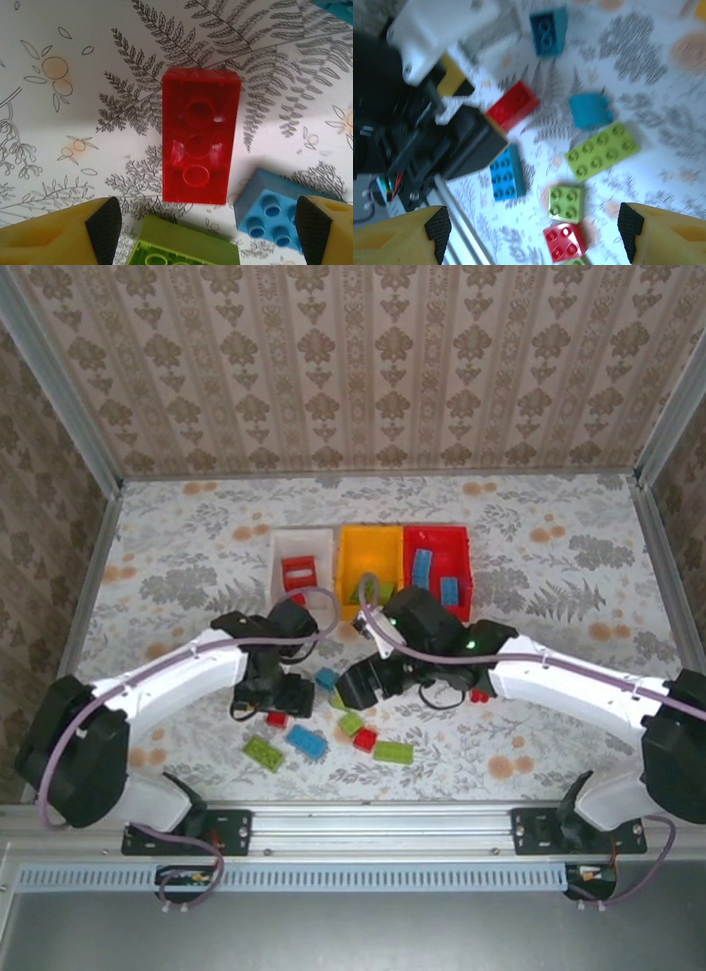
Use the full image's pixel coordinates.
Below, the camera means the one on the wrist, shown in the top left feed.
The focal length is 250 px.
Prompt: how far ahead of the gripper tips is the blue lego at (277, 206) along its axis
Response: 2.2 cm from the fingertips.

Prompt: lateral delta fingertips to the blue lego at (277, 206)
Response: 3.5 cm to the right or so.

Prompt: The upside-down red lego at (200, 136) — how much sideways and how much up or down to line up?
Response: You'd go 0.3 cm to the left and 1.7 cm up.

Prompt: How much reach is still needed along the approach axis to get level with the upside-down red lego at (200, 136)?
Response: 2.6 cm.

